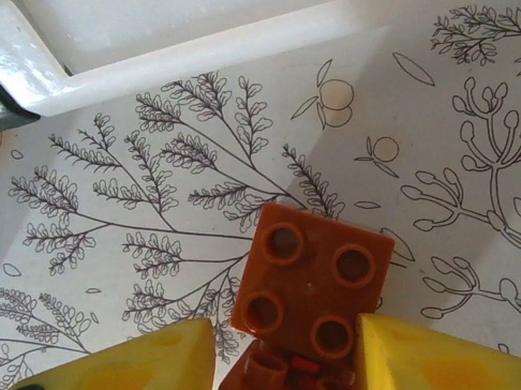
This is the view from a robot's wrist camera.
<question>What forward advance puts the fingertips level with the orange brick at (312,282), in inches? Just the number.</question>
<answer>0.4</answer>
